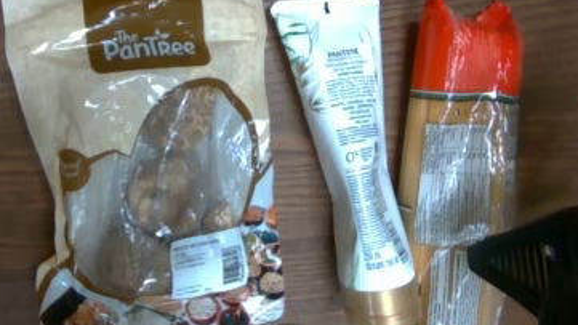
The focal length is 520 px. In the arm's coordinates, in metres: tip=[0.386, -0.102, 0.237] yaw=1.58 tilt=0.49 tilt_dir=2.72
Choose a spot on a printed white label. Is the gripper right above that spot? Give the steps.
Printed white label: at (208, 256)
Going straight down, the gripper lands at: (176, 166)
Offset right in the image ≈ 0.020 m
Offset up in the image ≈ -0.056 m
Image right, in the arm's axes = (cos(yaw), sin(yaw)) = (cos(1.58), sin(1.58)) = (-0.009, 1.000)
Image up, in the arm's axes = (-sin(yaw), cos(yaw)) = (-1.000, -0.009)
Move = offset right × image right + offset up × image up = 0.020 × (-0.009, 1.000) + (-0.056) × (-1.000, -0.009) = (0.056, 0.021) m
Target = tip + move = (0.386, -0.102) + (0.056, 0.021) = (0.442, -0.081) m
Distance to move = √(0.056² + 0.021²) = 0.060 m
Lined up (within 0.02 m)? 0.060 ≥ 0.02, so no
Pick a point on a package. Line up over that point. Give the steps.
Package: at (136, 42)
Going straight down, the gripper lands at: (176, 166)
Offset right in the image ≈ -0.023 m
Offset up in the image ≈ 0.072 m
Image right, in the arm's axes = (cos(yaw), sin(yaw)) = (cos(1.58), sin(1.58)) = (-0.009, 1.000)
Image up, in the arm's axes = (-sin(yaw), cos(yaw)) = (-1.000, -0.009)
Move = offset right × image right + offset up × image up = -0.023 × (-0.009, 1.000) + 0.072 × (-1.000, -0.009) = (-0.072, -0.024) m
Target = tip + move = (0.386, -0.102) + (-0.072, -0.024) = (0.314, -0.126) m
Distance to move = √((-0.072)² + (-0.024)²) = 0.076 m
Lined up before moving (within 0.02 m)? 0.076 ≥ 0.02, so no
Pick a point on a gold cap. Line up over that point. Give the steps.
Gold cap: at (381, 312)
Going straight down, the gripper lands at: (176, 166)
Offset right in the image ≈ 0.120 m
Offset up in the image ≈ -0.087 m
Image right, in the arm's axes = (cos(yaw), sin(yaw)) = (cos(1.58), sin(1.58)) = (-0.009, 1.000)
Image up, in the arm's axes = (-sin(yaw), cos(yaw)) = (-1.000, -0.009)
Move = offset right × image right + offset up × image up = 0.120 × (-0.009, 1.000) + (-0.087) × (-1.000, -0.009) = (0.086, 0.121) m
Target = tip + move = (0.386, -0.102) + (0.086, 0.121) = (0.472, 0.019) m
Distance to move = √(0.086² + 0.121²) = 0.148 m
Lined up before moving (within 0.02 m)? 0.148 ≥ 0.02, so no
